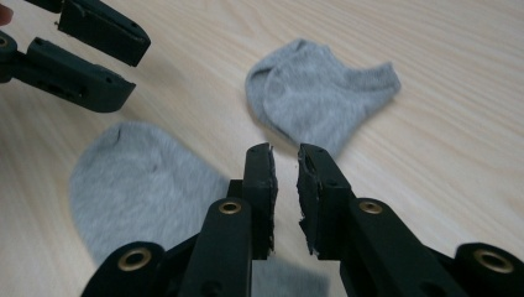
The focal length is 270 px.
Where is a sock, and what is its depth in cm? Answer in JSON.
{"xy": [313, 97], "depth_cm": 16.9}
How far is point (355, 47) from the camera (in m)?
0.213
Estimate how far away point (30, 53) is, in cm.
10.5
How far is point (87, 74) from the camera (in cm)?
11.5
